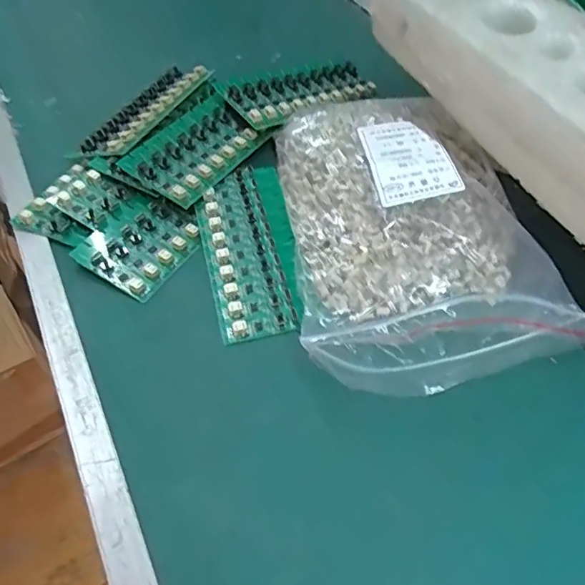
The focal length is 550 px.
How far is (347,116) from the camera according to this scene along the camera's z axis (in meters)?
0.396

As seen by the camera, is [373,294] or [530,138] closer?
[530,138]

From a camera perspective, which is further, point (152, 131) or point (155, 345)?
point (152, 131)

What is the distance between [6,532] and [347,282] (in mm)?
1081

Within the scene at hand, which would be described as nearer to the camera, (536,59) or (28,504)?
(536,59)

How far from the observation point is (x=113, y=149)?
0.404 meters

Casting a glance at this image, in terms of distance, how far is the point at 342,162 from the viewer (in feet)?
1.223

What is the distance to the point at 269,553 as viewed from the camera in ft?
0.859

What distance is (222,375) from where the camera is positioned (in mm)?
309

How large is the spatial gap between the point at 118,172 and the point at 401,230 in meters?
0.205

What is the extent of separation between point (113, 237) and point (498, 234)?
25.6 cm

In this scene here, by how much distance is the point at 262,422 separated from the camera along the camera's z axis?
0.966ft

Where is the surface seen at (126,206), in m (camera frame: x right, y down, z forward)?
(-0.116, -0.060, 0.381)

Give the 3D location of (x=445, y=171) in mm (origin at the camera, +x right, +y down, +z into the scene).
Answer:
(96, -76, 341)

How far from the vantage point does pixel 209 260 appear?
350 millimetres

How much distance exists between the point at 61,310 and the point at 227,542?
6.85 inches

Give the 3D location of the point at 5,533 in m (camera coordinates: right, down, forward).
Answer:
(-0.574, 0.481, 1.092)

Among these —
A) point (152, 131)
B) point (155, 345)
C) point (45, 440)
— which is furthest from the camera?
point (45, 440)

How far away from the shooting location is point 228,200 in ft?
1.264

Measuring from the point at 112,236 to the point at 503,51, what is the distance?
26.1 centimetres

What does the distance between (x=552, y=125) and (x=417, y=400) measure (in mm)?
152

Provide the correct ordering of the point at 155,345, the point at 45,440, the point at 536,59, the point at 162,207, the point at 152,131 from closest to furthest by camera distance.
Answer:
the point at 536,59
the point at 155,345
the point at 162,207
the point at 152,131
the point at 45,440

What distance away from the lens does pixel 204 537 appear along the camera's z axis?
0.262 m
